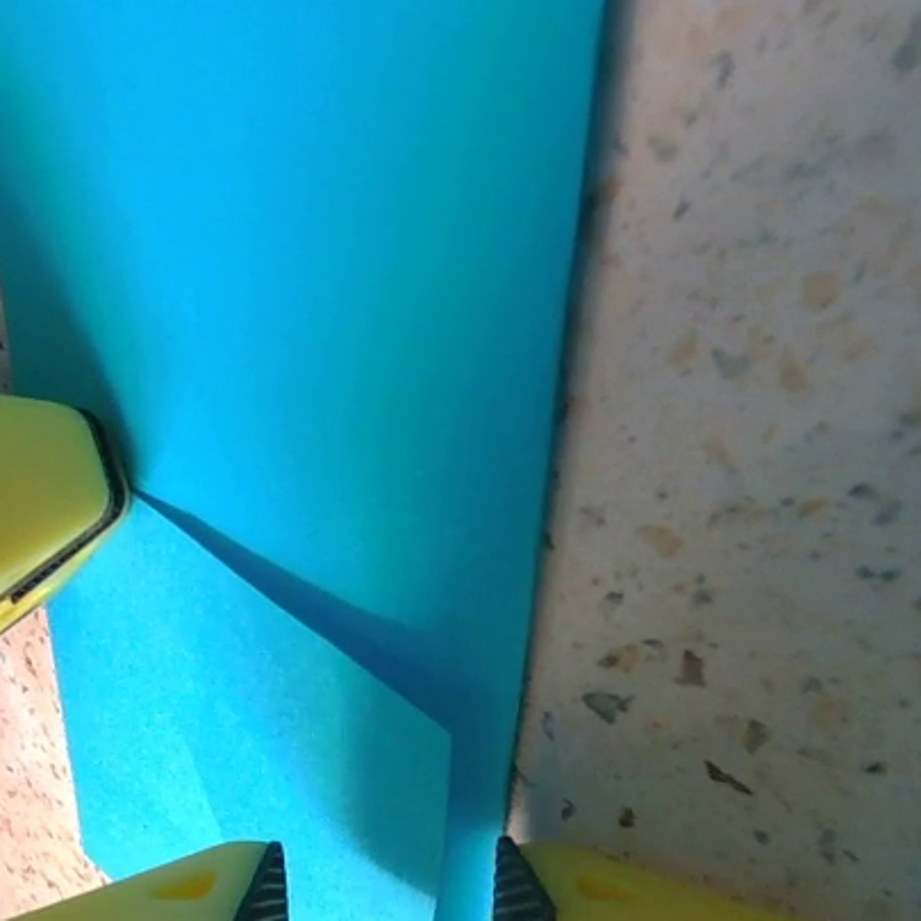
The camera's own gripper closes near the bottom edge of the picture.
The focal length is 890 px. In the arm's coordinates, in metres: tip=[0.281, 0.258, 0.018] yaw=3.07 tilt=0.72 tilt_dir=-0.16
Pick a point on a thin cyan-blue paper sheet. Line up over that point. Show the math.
Thin cyan-blue paper sheet: at (287, 217)
Where the gripper would land: (454, 832)
Offset right in the picture ≈ -0.021 m
Offset up in the picture ≈ 0.065 m
Picture right, in the arm's axes = (cos(yaw), sin(yaw)) = (cos(3.07), sin(3.07)) = (-0.997, 0.072)
Picture up, in the arm's axes = (-sin(yaw), cos(yaw)) = (-0.072, -0.997)
Move = offset right × picture right + offset up × picture up = -0.021 × (-0.997, 0.072) + 0.065 × (-0.072, -0.997) = (0.016, -0.066) m
Target = tip + move = (0.281, 0.258) + (0.016, -0.066) = (0.297, 0.192) m
Length of the move = √(0.016² + (-0.066)²) = 0.068 m
Lined up before the move (within 0.02 m)? 0.068 ≥ 0.02, so no
